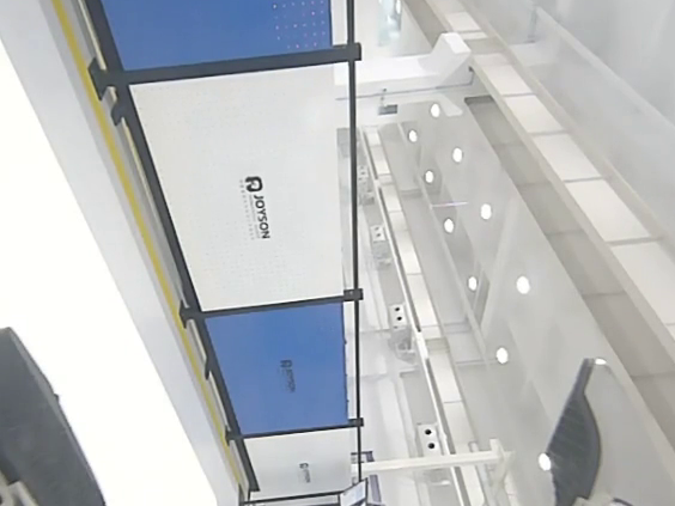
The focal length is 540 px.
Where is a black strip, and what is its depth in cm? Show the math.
Location: (334, 54)
Endpoints: (108, 80), (361, 51)
Size in pixels = sqrt((361 - 108)^2 + (80 - 51)^2) = 255 px
Physical size: about 100.4 cm
Depth = focal length * physical size / size in pixels = 540 * 100.4 / 255 = 212.6 cm
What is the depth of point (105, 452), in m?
0.526
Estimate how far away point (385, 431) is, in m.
5.532
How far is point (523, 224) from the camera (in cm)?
506.1
